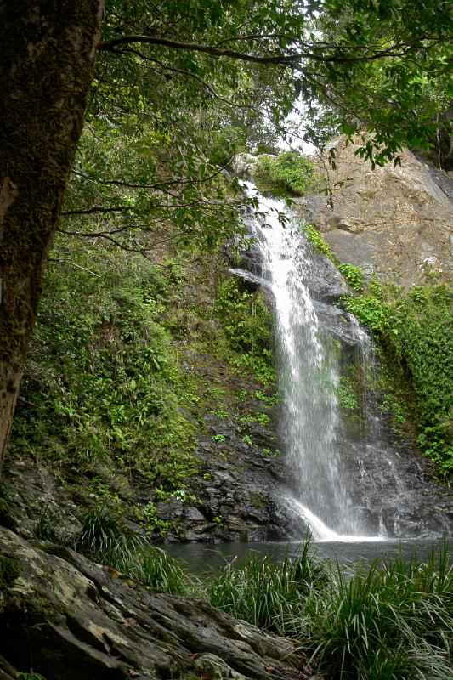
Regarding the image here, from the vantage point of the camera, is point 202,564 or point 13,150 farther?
point 202,564

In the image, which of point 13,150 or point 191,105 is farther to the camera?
point 191,105

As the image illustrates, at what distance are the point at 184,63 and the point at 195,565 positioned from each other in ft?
19.9

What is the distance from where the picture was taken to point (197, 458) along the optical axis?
1222 centimetres

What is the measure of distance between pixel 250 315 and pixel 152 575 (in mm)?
12107

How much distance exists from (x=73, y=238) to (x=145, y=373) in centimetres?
381

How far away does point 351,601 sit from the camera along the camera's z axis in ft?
12.3

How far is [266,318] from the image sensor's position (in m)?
16.7

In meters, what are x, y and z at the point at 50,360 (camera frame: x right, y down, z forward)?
(-2.87, 0.34, 9.20)

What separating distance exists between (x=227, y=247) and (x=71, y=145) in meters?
15.7

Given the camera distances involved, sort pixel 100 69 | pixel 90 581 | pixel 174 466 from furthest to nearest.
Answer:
1. pixel 174 466
2. pixel 100 69
3. pixel 90 581

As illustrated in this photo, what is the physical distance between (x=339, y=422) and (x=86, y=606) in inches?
532

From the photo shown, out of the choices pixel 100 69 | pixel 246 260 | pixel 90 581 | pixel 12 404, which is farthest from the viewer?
pixel 246 260

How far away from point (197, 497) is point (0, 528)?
8974mm

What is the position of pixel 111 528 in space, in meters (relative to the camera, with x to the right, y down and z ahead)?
(-1.26, 2.06, 6.18)

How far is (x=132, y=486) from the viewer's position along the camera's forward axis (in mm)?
10859

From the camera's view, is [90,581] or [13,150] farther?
[90,581]

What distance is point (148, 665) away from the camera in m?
2.49

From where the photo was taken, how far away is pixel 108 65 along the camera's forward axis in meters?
6.09

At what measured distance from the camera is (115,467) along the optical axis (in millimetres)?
10906

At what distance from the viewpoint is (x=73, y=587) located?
8.76 feet

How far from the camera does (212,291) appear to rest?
16922mm

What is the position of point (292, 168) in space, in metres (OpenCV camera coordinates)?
(2.50, -6.46, 21.28)
